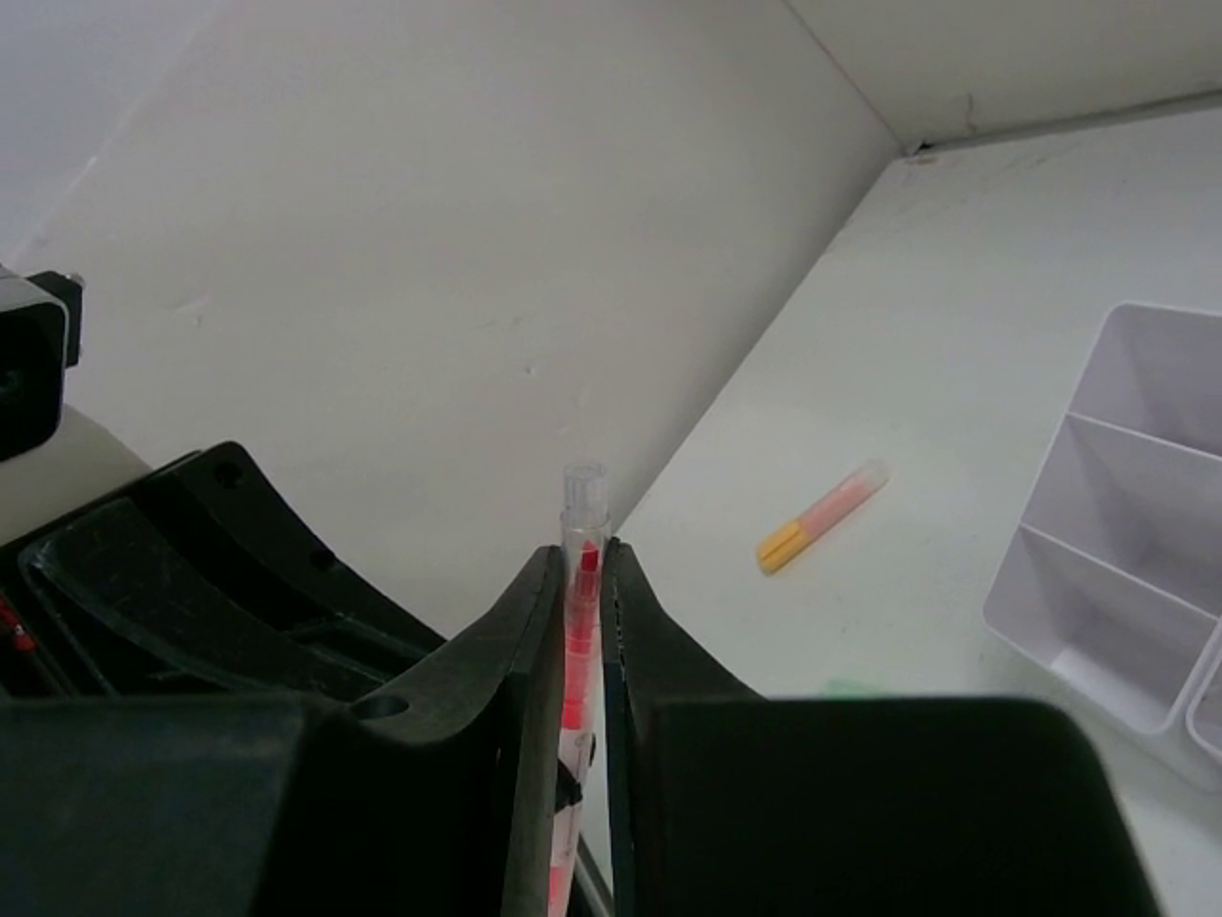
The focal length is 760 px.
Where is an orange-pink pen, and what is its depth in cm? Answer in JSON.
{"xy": [799, 533], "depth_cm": 56.9}
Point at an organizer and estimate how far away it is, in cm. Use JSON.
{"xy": [1104, 593], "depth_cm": 34.0}
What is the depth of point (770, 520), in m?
0.620
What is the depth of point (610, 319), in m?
0.762
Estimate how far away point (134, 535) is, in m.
0.162
